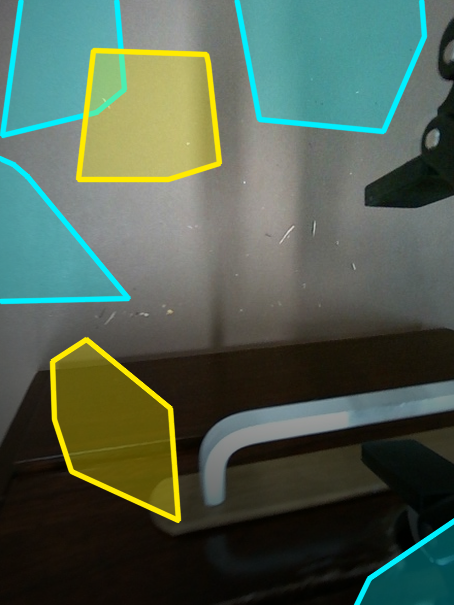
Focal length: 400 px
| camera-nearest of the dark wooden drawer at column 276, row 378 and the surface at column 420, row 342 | The dark wooden drawer at column 276, row 378. |
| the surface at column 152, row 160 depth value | 0.274 meters. |
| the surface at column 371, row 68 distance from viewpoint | 0.291 meters. |
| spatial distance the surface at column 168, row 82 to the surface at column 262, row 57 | 0.068 meters. |
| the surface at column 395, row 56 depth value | 0.293 meters. |
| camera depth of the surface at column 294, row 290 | 0.323 meters. |
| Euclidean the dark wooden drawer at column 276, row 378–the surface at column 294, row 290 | 0.087 meters. |
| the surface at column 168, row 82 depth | 0.263 meters. |
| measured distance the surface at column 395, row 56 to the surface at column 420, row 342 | 0.221 meters. |
